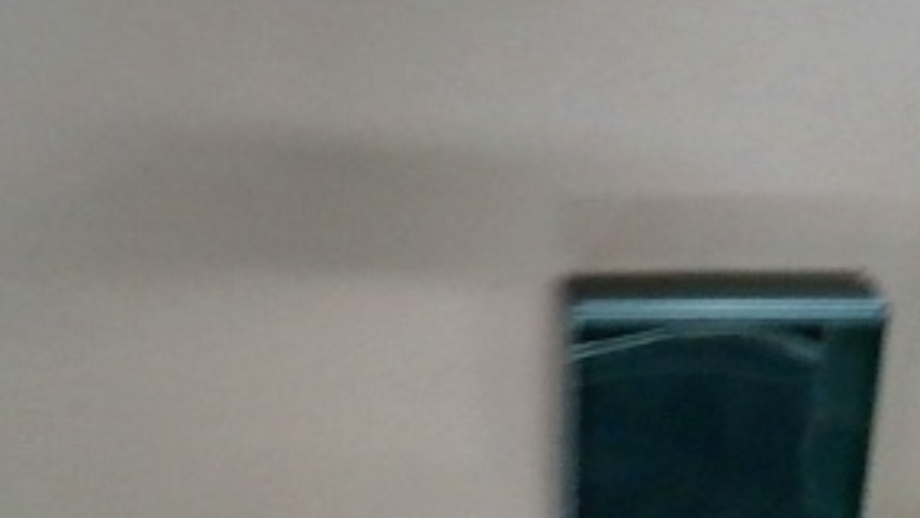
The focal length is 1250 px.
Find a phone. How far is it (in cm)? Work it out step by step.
Position in the image: (722, 429)
Opposite edges: (561, 437), (870, 437)
Apparent span = 870 - 561 = 309 px
Real span ~ 7.0 cm
Depth = focal length * real span / apparent span = 1250 * 7.0 / 309 = 28.3 cm
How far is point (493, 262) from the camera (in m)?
0.285
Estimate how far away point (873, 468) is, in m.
0.301
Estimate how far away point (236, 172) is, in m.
0.279
